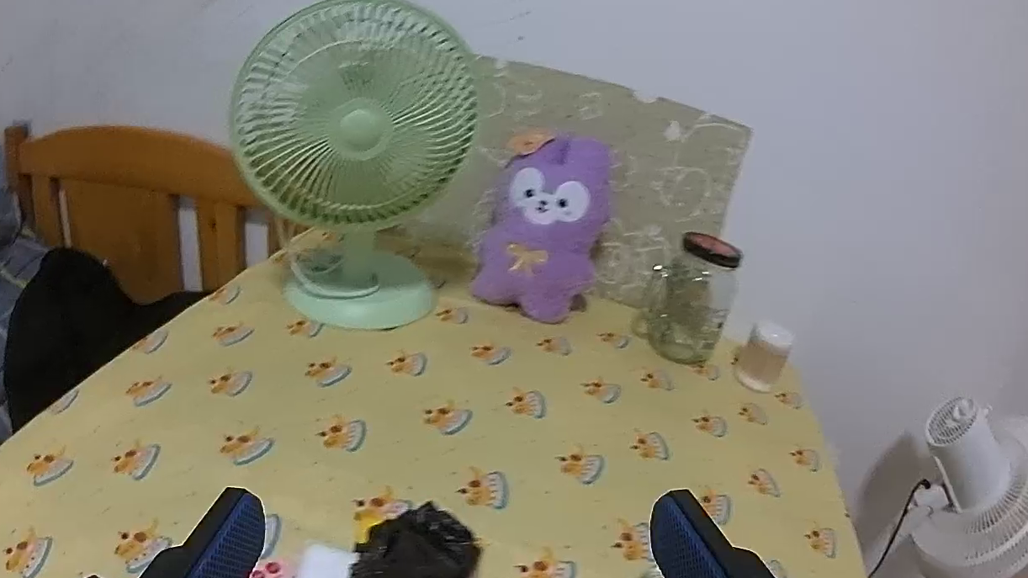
How wide should I open the fingers to get around the purple plush toy near (551, 214) in inches? Just the number.
4.7
I'd like the distance from the camera to the black garment near (74, 317). Use inches. Just the number.
27.0
Compute the depth of the wooden bed headboard near (116, 180) in camera coordinates. Use inches. Just the number.
31.7
Tell me how far into the scene the purple plush toy near (551, 214) sits, measured from the camera. Use inches. Just the number.
21.9
